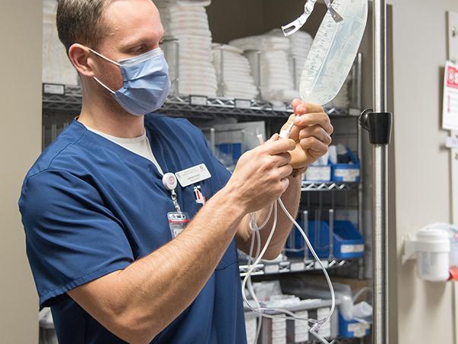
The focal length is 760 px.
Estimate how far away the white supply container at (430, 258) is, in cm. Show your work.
Edges: (432, 228), (432, 282)
Actual size ≈ 22.7 cm
Size in pixels = 282 − 228 = 54 px
Depth = focal length × actual size ÷ size in pixels = 760 × 22.7 ÷ 54 = 319.5 cm
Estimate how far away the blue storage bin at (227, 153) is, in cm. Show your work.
Edges: (217, 152), (243, 152)
Actual size ≈ 10.7 cm
Size in pixels = 243 − 217 = 26 px
Depth = focal length × actual size ÷ size in pixels = 760 × 10.7 ÷ 26 = 312.8 cm
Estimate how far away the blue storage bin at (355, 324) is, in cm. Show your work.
Edges: (337, 320), (370, 332)
Actual size ≈ 14.7 cm
Size in pixels = √((370 − 337)² + (332 − 320)²) = 35 px
Depth = focal length × actual size ÷ size in pixels = 760 × 14.7 ÷ 35 = 319.2 cm
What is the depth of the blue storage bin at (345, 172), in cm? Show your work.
Edges: (331, 173), (359, 173)
Actual size ≈ 12.3 cm
Size in pixels = 359 − 331 = 28 px
Depth = focal length × actual size ÷ size in pixels = 760 × 12.3 ÷ 28 = 333.9 cm
